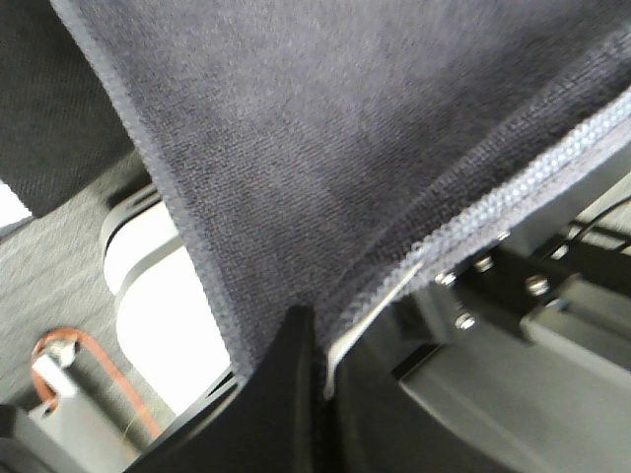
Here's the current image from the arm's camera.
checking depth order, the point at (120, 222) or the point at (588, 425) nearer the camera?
The point at (588, 425)
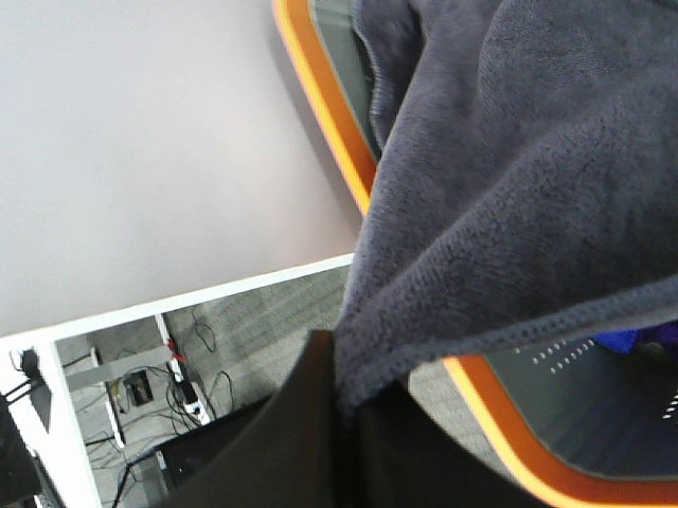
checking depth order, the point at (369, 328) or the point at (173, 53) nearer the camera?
The point at (369, 328)
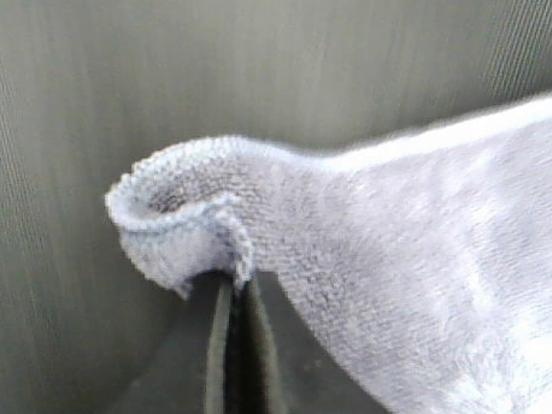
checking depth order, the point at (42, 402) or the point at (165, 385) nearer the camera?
The point at (165, 385)
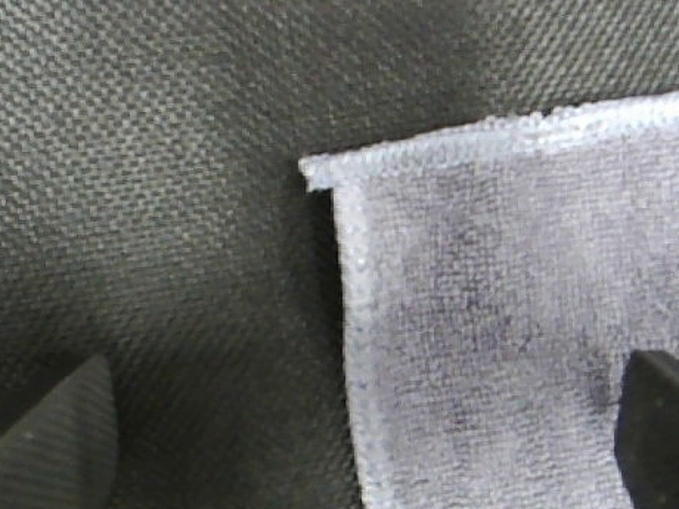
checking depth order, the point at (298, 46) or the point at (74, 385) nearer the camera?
The point at (74, 385)
